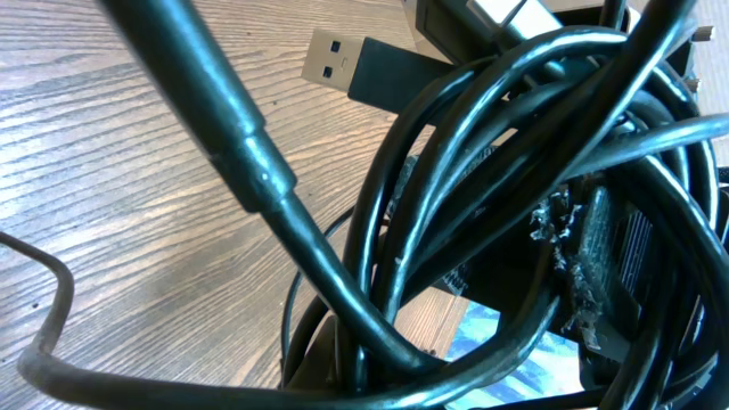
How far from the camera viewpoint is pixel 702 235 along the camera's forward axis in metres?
0.085

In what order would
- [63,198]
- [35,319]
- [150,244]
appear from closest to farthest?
[35,319], [63,198], [150,244]

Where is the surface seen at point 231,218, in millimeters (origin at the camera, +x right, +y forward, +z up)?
(-127, 352, -12)

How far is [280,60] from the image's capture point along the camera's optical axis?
1.478 ft

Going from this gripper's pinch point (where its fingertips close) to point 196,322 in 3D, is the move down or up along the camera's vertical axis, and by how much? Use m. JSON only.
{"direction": "down", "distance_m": 0.063}

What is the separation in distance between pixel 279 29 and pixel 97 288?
14.00 inches

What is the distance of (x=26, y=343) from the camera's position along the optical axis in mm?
219

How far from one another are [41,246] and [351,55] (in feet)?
0.842

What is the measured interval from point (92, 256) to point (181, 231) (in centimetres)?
6.7

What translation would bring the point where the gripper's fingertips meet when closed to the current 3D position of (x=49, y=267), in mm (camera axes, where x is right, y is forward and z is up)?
(-198, 136, -5)

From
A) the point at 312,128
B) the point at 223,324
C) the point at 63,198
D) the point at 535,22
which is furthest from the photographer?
the point at 312,128

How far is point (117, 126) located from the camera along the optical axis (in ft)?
0.930

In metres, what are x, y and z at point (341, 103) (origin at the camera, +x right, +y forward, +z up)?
(-0.036, 0.539, 0.149)

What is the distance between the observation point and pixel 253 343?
34.4 cm

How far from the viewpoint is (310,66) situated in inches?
3.49

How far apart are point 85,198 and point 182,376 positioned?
0.151 meters

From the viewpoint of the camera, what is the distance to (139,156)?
0.293 m

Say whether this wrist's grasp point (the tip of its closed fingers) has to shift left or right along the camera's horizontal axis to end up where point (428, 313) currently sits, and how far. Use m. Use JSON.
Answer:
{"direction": "right", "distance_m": 0.108}

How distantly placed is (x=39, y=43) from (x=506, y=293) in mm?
333

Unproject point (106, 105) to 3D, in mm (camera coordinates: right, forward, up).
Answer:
(-198, 280, 76)

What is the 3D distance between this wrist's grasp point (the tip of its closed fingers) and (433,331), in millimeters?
580

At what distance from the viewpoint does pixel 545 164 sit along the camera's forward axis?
80 millimetres

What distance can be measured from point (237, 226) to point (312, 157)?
14.6cm

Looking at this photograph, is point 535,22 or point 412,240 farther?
point 535,22

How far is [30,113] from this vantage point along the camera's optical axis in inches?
9.49

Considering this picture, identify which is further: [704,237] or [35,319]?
[35,319]
